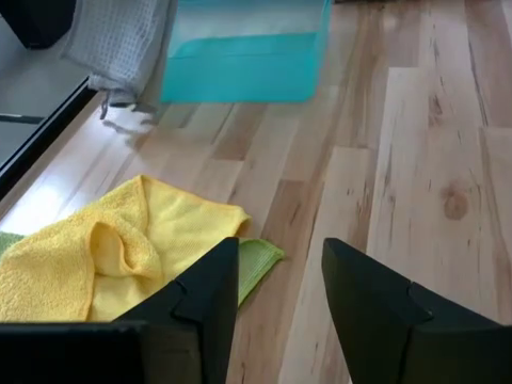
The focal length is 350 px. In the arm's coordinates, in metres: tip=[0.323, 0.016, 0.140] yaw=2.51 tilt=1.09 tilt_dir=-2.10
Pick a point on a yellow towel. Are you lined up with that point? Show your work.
Yellow towel: pixel (83, 270)
Where the gripper would land if lowered straight down: (316, 380)
Offset right in the picture: about -0.175 m
Offset up in the picture: about 0.081 m
Picture right, in the arm's axes = (cos(yaw), sin(yaw)) = (cos(2.51), sin(2.51)) = (-0.807, 0.590)
Picture up, in the arm's axes = (-sin(yaw), cos(yaw)) = (-0.590, -0.807)
Move = offset right * picture right + offset up * picture up = -0.175 * (-0.807, 0.590) + 0.081 * (-0.590, -0.807) = (0.093, -0.169) m
Goal = tip + move = (0.323, 0.016) + (0.093, -0.169) = (0.416, -0.153) m
Distance to move = sqrt(0.093^2 + (-0.169)^2) = 0.193 m
Lined up (within 0.02 m)? 0.193 >= 0.02, so no
